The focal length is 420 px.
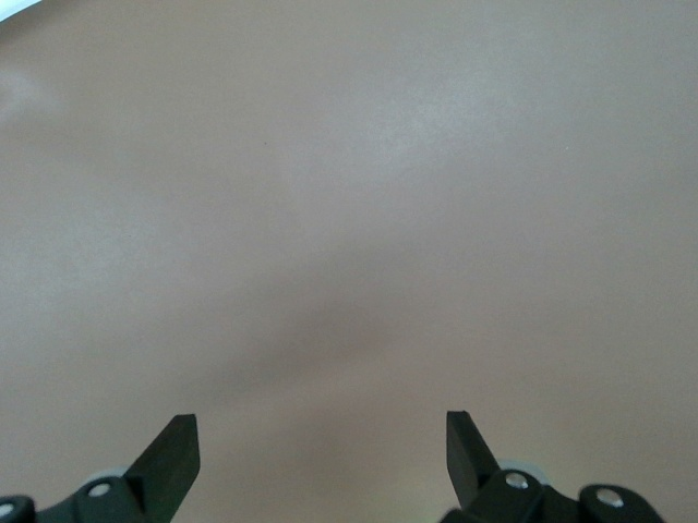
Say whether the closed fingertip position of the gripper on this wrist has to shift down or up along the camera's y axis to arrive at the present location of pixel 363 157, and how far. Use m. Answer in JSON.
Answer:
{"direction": "up", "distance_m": 0.210}

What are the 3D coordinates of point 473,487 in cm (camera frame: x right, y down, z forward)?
(3.6, 6.6, 12.3)

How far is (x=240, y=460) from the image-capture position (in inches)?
27.15

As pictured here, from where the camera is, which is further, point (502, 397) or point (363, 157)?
point (502, 397)

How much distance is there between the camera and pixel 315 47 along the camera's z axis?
0.577m

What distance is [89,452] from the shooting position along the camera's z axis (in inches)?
27.54

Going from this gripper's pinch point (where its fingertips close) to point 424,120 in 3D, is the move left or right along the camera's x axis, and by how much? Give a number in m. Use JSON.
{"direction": "right", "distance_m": 0.113}

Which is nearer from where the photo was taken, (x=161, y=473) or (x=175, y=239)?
(x=161, y=473)

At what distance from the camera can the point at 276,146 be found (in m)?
0.603

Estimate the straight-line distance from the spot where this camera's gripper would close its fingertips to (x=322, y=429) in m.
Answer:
0.551

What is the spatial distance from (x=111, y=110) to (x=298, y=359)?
18.04 inches

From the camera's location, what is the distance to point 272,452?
684 millimetres

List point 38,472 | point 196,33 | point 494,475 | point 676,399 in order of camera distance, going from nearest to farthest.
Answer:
point 494,475 → point 196,33 → point 676,399 → point 38,472

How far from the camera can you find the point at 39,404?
0.691 meters

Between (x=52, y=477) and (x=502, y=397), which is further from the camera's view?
(x=52, y=477)

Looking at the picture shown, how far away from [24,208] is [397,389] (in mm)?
637

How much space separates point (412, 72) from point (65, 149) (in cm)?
51.8

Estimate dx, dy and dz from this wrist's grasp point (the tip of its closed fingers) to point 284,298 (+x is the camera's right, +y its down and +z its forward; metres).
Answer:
(-0.092, -0.007, 0.477)

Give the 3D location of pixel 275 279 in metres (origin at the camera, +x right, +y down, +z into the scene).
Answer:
(-0.115, 0.024, 0.637)

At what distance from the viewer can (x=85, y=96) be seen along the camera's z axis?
0.605 meters

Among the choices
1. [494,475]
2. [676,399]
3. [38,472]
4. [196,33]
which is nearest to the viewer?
[494,475]

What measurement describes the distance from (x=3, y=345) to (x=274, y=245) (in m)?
0.480

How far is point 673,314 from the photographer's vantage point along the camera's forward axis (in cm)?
61.2

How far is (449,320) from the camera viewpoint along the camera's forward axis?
0.633 meters

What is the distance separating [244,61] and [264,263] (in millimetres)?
286

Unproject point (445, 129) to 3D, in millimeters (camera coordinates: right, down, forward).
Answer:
(131, -187, 587)

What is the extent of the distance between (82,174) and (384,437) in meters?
0.614
